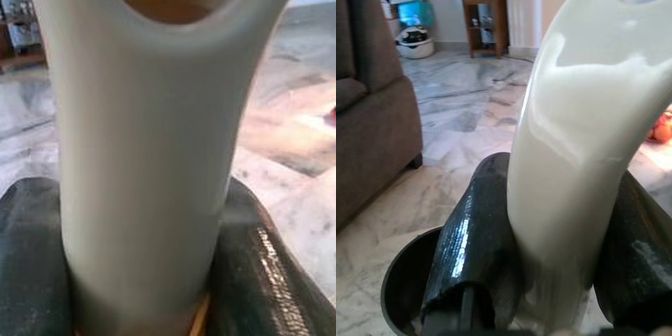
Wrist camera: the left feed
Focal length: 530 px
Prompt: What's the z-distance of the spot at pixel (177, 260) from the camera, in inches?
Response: approx. 2.5 in

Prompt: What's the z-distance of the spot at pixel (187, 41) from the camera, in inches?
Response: approx. 3.2 in

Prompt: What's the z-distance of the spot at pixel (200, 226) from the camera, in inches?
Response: approx. 2.5 in

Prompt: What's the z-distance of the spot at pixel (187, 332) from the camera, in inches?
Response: approx. 2.8 in

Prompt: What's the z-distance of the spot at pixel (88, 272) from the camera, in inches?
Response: approx. 2.6 in

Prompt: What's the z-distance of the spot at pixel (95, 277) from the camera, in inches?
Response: approx. 2.6 in

